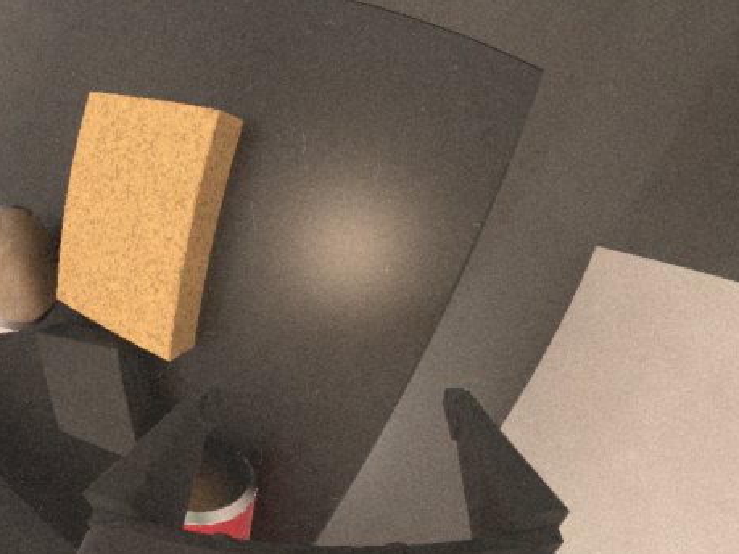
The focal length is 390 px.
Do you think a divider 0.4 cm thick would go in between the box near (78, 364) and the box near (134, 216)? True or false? True.
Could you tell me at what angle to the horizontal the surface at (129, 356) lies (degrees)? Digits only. 90
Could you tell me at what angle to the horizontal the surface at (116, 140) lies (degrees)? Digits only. 0
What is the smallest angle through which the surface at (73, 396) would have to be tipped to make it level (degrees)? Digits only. 0
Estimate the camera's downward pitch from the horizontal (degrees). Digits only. 78
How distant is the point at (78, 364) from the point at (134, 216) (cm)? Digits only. 10.2
